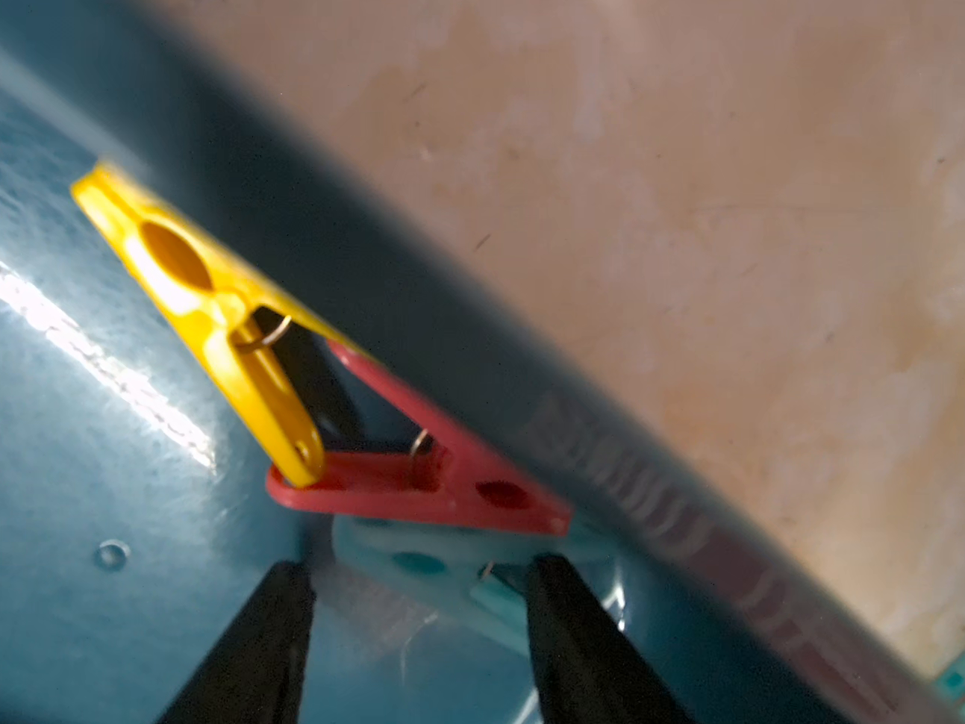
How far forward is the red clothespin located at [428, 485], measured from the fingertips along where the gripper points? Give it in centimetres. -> Approx. 0.6cm.
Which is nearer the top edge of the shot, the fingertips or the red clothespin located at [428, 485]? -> The red clothespin located at [428, 485].
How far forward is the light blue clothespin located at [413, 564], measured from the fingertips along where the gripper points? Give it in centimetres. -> Approx. 0.6cm.
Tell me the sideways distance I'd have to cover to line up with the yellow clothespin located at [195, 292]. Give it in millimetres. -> 33mm to the left.
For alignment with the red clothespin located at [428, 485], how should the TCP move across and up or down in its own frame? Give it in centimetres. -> 0.3cm to the right, 2.1cm up.
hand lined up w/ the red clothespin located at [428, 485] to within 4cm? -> Yep.
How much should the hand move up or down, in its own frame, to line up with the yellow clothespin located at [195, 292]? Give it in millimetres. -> 57mm up.
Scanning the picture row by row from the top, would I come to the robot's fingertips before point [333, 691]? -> Yep.
